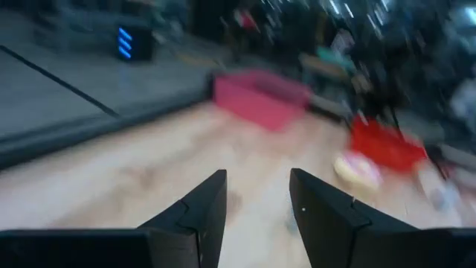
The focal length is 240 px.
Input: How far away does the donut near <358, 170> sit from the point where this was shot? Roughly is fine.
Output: 43 cm
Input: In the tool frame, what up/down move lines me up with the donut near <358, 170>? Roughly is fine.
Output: 15 cm down
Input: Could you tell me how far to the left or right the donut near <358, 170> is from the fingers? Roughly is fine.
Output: 20 cm to the right
